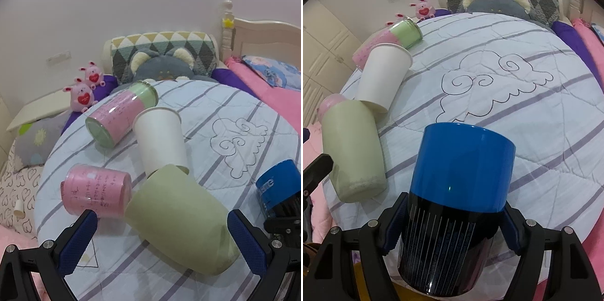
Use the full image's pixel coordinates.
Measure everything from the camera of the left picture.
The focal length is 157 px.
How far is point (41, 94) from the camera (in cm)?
105.5
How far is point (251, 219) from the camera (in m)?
0.170
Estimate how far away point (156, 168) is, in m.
0.171
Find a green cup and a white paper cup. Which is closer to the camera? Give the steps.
Green cup: at (180, 225), depth ≈ 11.5 cm
White paper cup: at (162, 141), depth ≈ 18.3 cm
Depths: 11.5 < 18.3
Answer: green cup
